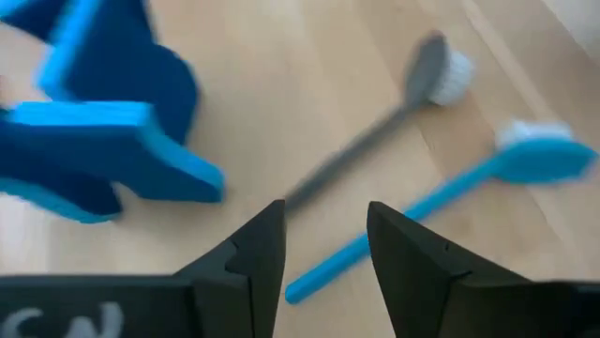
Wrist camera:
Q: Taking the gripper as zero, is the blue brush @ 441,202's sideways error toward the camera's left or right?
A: right
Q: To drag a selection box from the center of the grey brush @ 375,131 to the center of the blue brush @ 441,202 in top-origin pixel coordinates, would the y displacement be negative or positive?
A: positive
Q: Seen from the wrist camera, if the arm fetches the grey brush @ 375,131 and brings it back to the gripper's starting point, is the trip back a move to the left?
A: yes
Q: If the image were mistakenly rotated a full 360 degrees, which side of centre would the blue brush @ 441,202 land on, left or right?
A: right
